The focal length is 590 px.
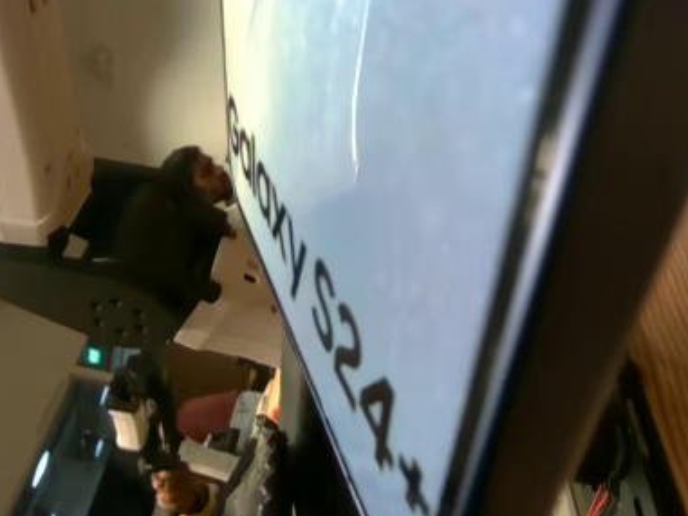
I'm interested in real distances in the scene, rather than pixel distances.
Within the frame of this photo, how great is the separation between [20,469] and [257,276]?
4.40 meters

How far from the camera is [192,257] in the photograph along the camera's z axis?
32.8cm

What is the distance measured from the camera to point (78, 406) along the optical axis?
4303 millimetres

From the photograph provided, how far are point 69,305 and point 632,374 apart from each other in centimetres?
43.0

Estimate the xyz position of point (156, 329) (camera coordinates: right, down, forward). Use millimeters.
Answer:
(-103, 39, 317)

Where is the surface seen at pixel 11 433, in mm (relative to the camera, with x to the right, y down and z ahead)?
(-2277, 1206, 3927)

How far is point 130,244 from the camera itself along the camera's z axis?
30.6 cm

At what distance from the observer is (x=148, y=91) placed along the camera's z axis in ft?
12.01

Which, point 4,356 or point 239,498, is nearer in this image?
point 239,498

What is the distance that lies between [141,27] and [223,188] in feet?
11.75

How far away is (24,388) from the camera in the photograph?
13.474ft

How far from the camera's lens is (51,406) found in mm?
4238

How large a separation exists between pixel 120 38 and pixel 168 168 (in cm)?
365.0

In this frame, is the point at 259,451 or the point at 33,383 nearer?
the point at 259,451

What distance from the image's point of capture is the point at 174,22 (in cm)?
342.8

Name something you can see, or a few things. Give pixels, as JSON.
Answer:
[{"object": "phone", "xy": [416, 157]}]

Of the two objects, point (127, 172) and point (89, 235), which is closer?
point (89, 235)

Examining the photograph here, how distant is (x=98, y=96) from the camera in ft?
12.22
